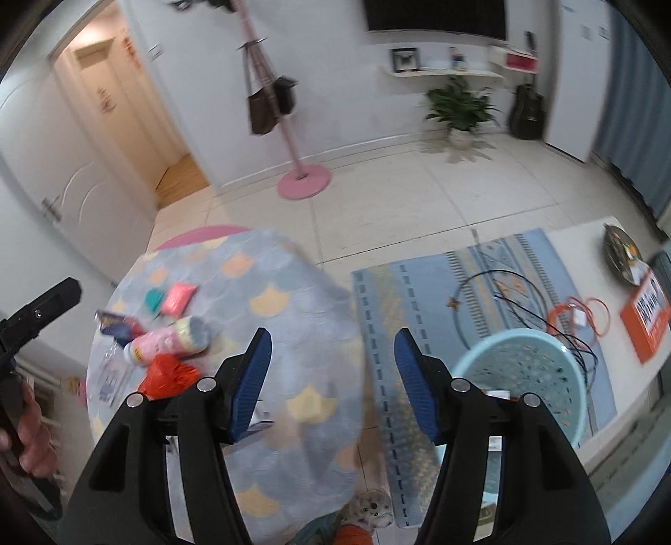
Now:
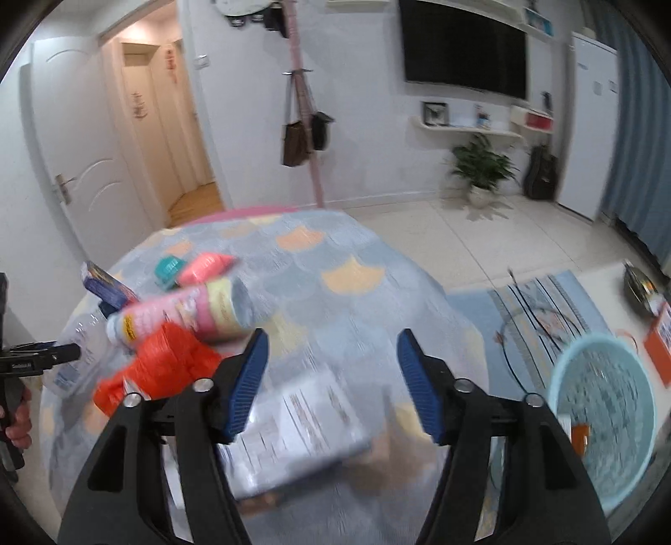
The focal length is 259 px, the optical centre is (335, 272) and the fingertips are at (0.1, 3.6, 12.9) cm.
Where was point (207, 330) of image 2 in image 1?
[181, 353]
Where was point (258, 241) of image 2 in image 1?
[209, 267]
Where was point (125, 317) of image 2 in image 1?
[134, 348]
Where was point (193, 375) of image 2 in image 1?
[181, 384]
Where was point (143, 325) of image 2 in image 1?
[145, 354]
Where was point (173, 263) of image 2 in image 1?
[156, 296]
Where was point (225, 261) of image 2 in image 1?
[189, 291]
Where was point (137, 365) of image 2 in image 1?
[146, 380]
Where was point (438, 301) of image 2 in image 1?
[325, 319]
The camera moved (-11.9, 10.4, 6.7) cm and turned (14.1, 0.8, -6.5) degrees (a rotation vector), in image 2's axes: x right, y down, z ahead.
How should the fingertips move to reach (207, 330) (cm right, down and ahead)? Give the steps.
Same point in image 1: (181, 353)
Lens distortion: too large to triangulate
Estimated depth ≈ 18.9 cm
Right of the camera ≈ -10.4 cm
Down from the camera ≈ 4.7 cm
From the fingertips = (right, down, depth) - fingertips = (-10.4, 4.7, 18.9) - (0.1, 3.6, 12.9) = (-10.5, 1.1, 6.0) cm
Between the fingers? no
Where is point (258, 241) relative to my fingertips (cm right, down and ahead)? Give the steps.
Same point in image 1: (209, 267)
Lens distortion: small
Corrected for the turn = (209, 267) rotated by (-14.1, -0.8, 6.5) degrees = (200, 317)
Shift in y = 317 - 241 = 76 px
Pixels from centre = 317 - 272 = 45 px
Depth = (focal length × move down - pixels from centre × move ahead) / shift = (259 × 10.4 - 45 × 6.7) / 76 = (2693.6 - 301.5) / 76 = 2392.1 / 76 = 31.5 cm
Right of the camera ≈ -9.7 cm
Down from the camera ≈ -3.9 cm
From the fingertips = (right, down, depth) - fingertips = (-9.7, -3.9, 31.5) - (0.1, 3.6, 12.9) = (-9.8, -7.5, 18.6) cm
Between the fingers? no
